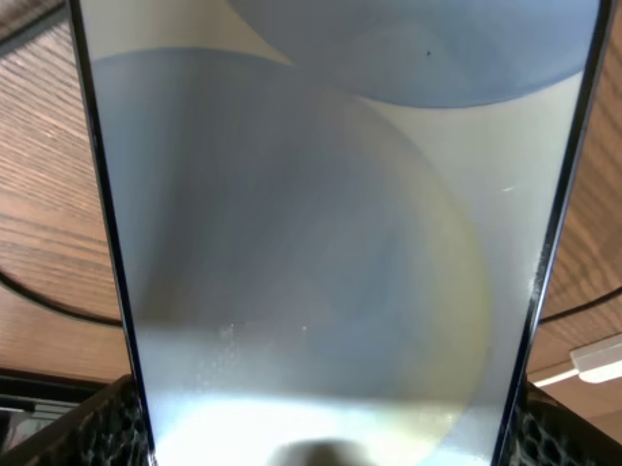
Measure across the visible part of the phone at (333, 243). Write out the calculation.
Actual span ≈ 7.4 cm
Edges: (110, 243), (556, 243)
Span in the image = 556 − 110 = 446 px
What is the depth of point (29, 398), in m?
0.341
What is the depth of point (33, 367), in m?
0.336
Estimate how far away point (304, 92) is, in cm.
6.4
